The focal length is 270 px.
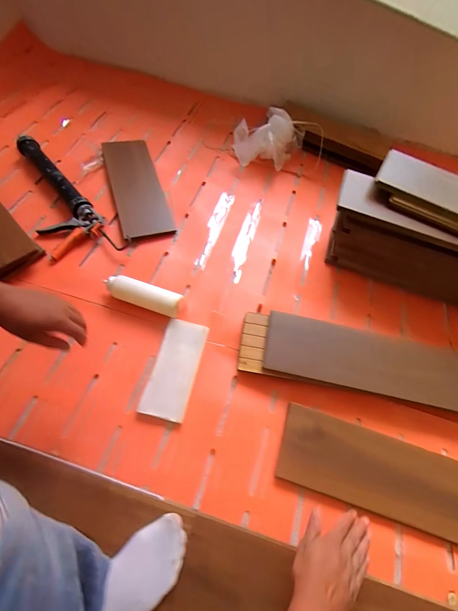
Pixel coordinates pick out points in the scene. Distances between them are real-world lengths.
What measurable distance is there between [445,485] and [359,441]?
0.616ft

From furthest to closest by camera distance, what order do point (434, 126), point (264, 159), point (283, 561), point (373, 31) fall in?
point (434, 126) > point (264, 159) > point (373, 31) > point (283, 561)

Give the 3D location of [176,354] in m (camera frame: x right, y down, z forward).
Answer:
(-0.128, 0.119, 0.656)

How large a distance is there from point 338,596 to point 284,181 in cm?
104.3

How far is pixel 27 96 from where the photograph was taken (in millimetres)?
1026

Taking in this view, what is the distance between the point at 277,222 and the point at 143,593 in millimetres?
903

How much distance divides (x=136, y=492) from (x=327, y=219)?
86.7 cm

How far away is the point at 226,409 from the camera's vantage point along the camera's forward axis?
2.036ft

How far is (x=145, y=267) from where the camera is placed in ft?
2.560

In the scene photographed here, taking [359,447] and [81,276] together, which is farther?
[81,276]

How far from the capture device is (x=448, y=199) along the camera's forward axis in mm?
723

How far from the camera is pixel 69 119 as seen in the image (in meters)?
1.001

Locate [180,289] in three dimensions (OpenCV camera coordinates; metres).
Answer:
(-0.133, -0.042, 0.741)

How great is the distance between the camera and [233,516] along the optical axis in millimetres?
530

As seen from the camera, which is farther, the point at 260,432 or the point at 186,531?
the point at 260,432

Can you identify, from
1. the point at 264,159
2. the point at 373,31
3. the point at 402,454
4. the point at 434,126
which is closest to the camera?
the point at 402,454

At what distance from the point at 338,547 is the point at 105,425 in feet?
1.600

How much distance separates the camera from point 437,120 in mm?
1164

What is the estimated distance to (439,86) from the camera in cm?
100.0

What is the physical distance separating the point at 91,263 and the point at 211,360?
434mm

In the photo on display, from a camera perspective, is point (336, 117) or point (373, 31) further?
point (336, 117)

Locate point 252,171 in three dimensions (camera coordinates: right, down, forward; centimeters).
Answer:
(8.5, -48.6, 99.2)

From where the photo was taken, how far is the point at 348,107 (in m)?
1.021
